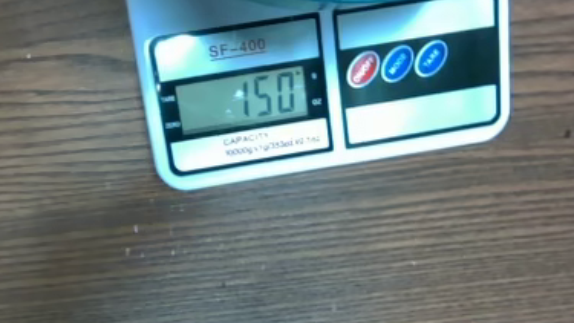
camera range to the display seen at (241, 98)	204 mm
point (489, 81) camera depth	223 mm
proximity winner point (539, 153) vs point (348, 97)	point (348, 97)
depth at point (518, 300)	250 mm
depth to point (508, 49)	244 mm
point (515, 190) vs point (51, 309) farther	point (515, 190)
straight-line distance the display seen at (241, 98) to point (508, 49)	127 mm
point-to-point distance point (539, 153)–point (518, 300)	70 mm
